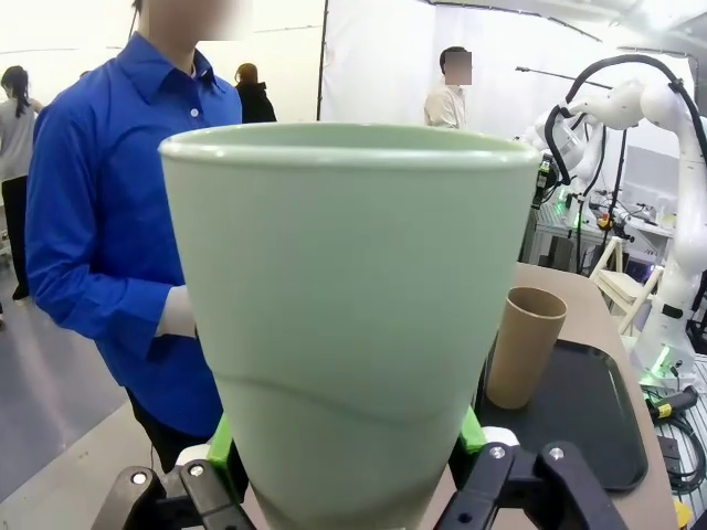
(1) What's the depth to the spot at [514, 222] (inches)? Answer in JSON.
Solution: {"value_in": 2.5}
(2) Identify the one closer to the camera: the spot at [95, 277] or the spot at [37, 69]. Answer in JSON.
Solution: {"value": "spot at [95, 277]"}
(3) Which is further into the scene, the spot at [181, 425] or the spot at [167, 98]? Answer in JSON.
Solution: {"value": "spot at [181, 425]"}
